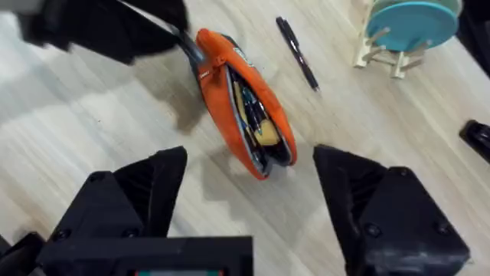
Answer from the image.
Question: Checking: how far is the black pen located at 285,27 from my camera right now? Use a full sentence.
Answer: The depth of the black pen located at 285,27 is 45.0 cm.

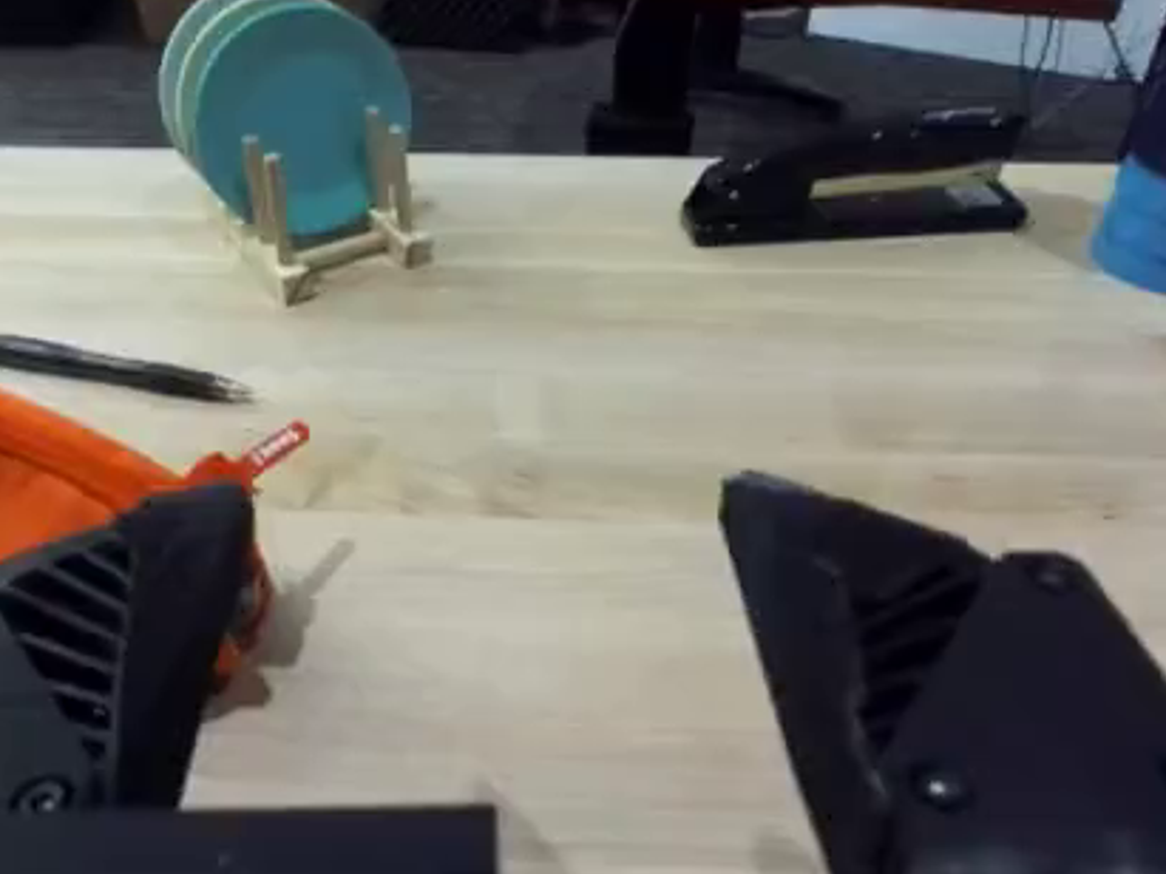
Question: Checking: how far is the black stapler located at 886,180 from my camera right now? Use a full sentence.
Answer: The depth of the black stapler located at 886,180 is 55.1 cm.

